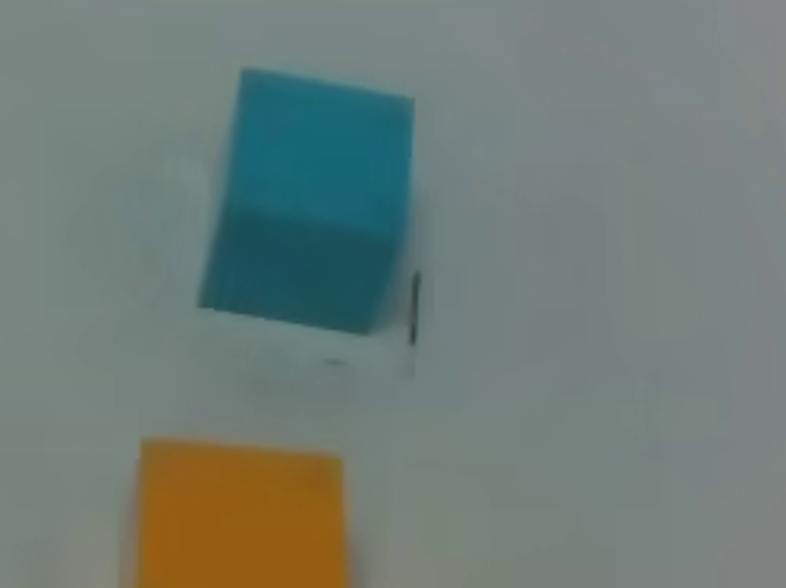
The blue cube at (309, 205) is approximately 4.1 cm in width.
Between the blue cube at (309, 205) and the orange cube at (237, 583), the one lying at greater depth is the blue cube.
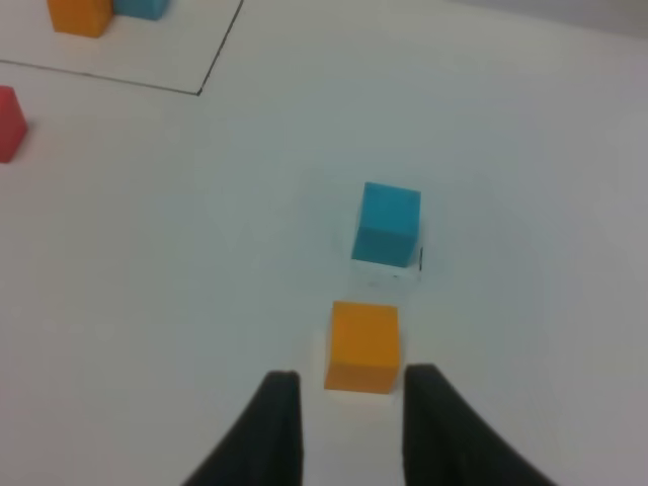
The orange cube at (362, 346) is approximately 4.0 cm in width.
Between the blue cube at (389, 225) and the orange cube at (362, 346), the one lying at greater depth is the blue cube.
